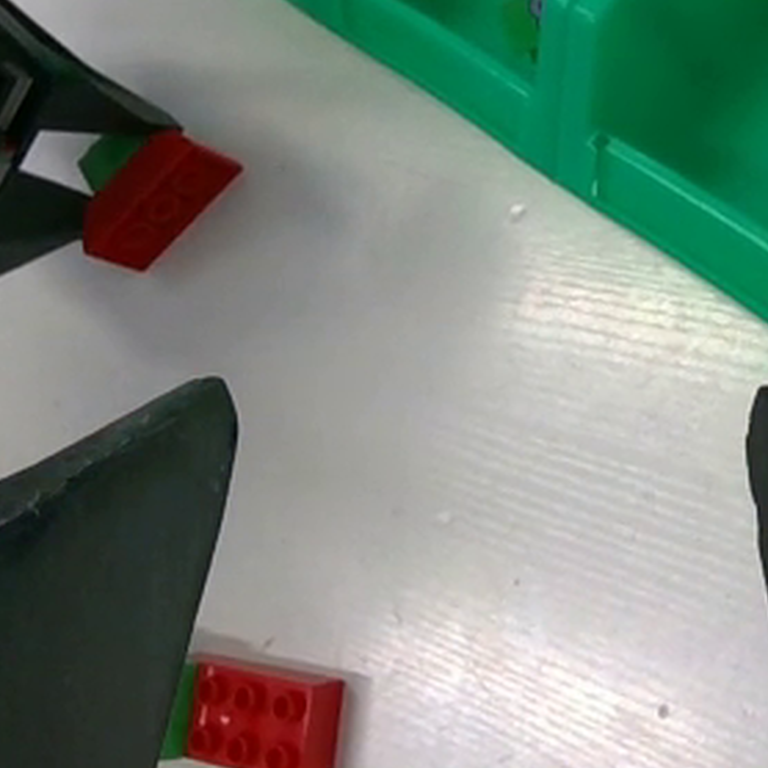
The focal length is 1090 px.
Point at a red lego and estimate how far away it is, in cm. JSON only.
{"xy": [261, 722], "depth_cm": 35.2}
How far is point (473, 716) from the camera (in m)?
0.340
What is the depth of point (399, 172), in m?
0.401
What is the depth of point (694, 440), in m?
0.330
